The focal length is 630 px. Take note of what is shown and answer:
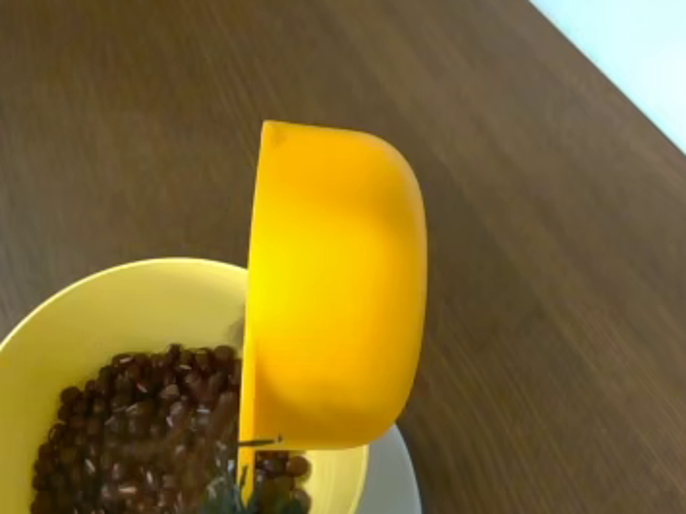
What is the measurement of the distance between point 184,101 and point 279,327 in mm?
313

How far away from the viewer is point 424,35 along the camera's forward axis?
46.5 centimetres

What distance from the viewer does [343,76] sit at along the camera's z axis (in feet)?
1.40

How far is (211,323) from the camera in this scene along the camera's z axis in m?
0.23

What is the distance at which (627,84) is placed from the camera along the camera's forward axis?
0.44 m

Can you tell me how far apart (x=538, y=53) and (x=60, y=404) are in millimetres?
404

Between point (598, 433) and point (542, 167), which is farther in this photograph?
point (542, 167)

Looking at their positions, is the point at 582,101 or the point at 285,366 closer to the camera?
the point at 285,366

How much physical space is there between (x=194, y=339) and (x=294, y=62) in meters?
0.25

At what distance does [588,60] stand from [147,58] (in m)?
0.31

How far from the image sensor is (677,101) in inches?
16.28

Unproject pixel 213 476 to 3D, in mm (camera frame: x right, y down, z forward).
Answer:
(-43, 73, 203)

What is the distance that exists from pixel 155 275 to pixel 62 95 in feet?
0.74

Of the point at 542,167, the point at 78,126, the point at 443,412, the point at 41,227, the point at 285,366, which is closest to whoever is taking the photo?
the point at 285,366

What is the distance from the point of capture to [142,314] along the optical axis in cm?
22.0

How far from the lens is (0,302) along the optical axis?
284 millimetres

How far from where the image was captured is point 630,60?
435mm

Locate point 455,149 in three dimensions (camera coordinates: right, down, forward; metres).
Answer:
(0.066, -0.065, 0.398)

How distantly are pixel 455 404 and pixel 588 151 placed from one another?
0.671ft

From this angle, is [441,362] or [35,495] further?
[441,362]

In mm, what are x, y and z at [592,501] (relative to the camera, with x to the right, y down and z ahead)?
(104, 104, 277)

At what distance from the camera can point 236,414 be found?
0.22 metres

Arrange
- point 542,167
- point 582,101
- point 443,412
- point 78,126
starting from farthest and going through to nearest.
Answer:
point 582,101
point 542,167
point 78,126
point 443,412
